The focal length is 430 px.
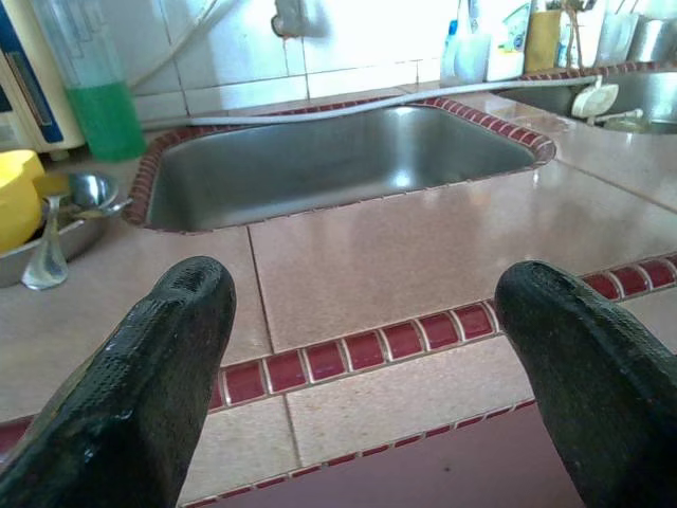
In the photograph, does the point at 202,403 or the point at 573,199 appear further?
the point at 573,199

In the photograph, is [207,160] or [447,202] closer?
[447,202]

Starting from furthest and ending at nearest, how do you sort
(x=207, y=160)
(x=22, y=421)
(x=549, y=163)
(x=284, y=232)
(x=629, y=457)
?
(x=207, y=160), (x=549, y=163), (x=284, y=232), (x=22, y=421), (x=629, y=457)

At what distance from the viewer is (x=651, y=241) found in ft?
0.856

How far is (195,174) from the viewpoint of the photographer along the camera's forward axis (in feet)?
1.879

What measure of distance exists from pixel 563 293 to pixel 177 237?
28.5 cm

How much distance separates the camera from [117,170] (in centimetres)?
45.2

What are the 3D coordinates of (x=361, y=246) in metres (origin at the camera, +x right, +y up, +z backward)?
(0.013, 0.003, -0.282)

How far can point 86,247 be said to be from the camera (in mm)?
301

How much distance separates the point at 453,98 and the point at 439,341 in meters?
0.491

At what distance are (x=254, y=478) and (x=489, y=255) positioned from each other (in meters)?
0.184

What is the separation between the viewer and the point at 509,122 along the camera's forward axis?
0.499 meters

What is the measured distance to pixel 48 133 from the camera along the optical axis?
44.9 centimetres

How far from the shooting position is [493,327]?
21.4cm

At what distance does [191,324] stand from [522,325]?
2.64 inches

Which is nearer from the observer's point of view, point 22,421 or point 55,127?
point 22,421

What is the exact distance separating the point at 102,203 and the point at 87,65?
0.625 feet

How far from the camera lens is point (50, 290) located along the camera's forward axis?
265 mm

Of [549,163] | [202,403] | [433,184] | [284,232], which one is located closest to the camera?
[202,403]

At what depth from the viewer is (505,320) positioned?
0.099 meters

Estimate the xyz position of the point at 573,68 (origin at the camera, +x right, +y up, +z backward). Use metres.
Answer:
(0.404, 0.318, -0.736)

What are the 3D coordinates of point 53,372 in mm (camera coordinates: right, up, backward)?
(-141, -59, -206)

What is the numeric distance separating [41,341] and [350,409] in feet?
0.551
